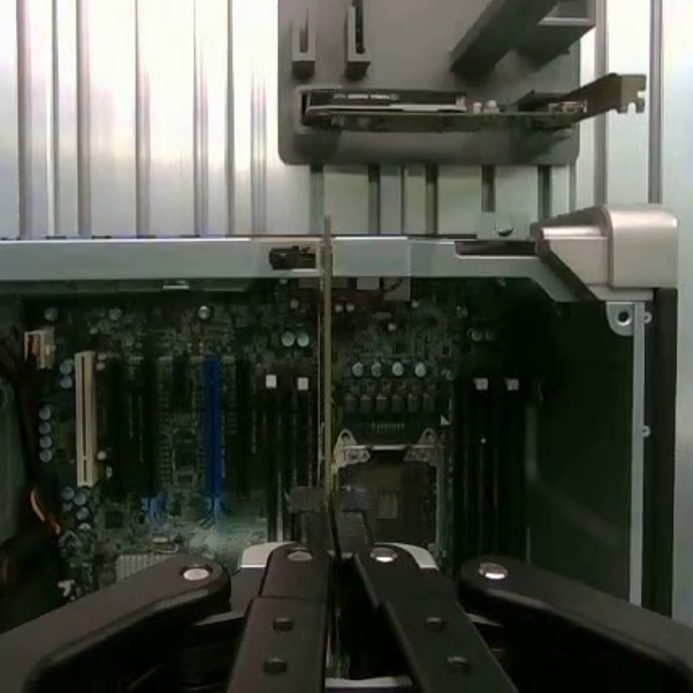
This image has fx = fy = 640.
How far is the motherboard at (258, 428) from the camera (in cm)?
42.2
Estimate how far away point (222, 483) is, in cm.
42.1
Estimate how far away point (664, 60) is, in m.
0.442
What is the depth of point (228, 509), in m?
0.423
